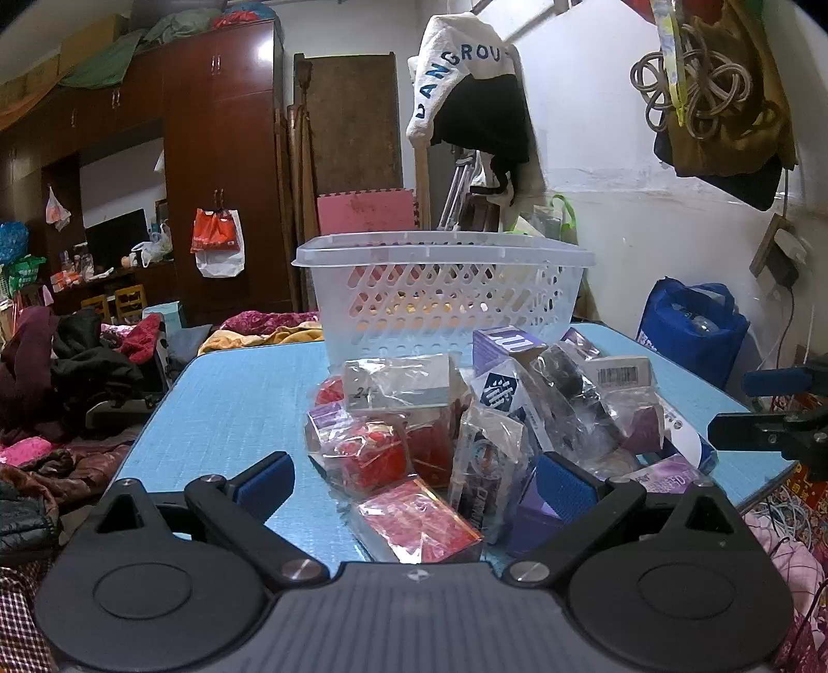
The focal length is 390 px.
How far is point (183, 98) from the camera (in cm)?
169.3
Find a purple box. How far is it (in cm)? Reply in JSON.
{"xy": [496, 344], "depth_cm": 28.4}
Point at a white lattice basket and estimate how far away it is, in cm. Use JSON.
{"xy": [392, 293], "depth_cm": 32.6}
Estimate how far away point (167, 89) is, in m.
1.629
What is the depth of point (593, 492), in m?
0.098
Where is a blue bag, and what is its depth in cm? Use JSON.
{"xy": [668, 333], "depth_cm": 65.8}
